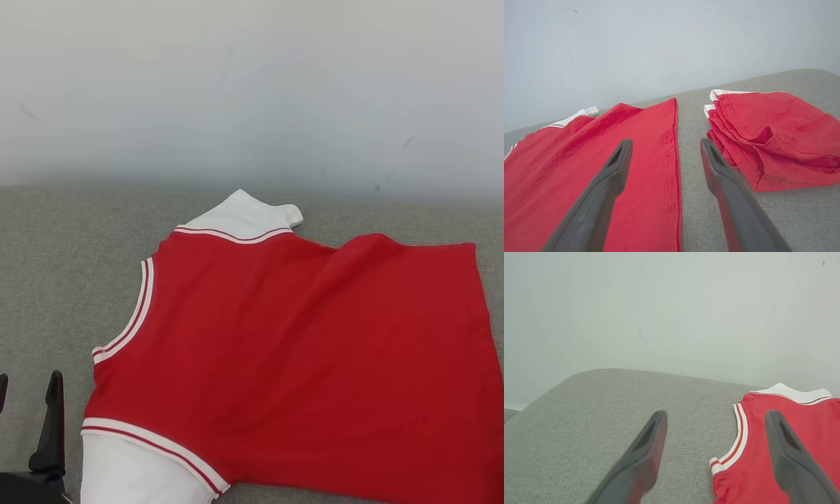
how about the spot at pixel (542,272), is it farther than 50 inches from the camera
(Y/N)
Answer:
N
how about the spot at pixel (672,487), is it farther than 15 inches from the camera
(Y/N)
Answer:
N
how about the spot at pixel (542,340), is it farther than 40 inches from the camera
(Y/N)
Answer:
N
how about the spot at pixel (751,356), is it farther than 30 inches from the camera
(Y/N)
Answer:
N
